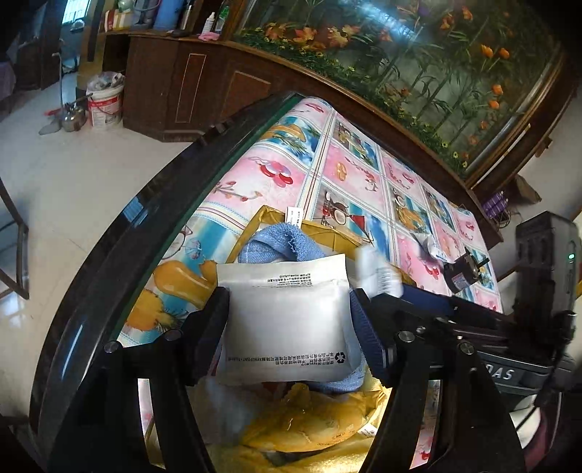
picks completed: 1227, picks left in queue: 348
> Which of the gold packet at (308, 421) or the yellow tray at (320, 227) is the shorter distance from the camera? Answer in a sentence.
I'd say the gold packet.
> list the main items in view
A white pouch, blue cloth, yellow packaging, a yellow container, black gripper fingers, another black robot arm, a patterned table, and a white bucket on the floor.
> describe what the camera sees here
Black gripper fingers are at a white plastic pouch above a yellow container holding blue cloth and yellow packaging, on a brightly patterned table in a room.
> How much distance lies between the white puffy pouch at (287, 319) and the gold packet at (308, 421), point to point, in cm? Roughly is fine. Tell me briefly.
About 6 centimeters.
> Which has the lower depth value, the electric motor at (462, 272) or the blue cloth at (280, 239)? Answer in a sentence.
The blue cloth is the nearer one.
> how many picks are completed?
1227 picks
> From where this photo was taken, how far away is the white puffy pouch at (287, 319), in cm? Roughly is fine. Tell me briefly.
11 centimeters.
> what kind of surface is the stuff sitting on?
It's on a table with a colorful patterned cover in pink and blue and a dark, glossy edge.
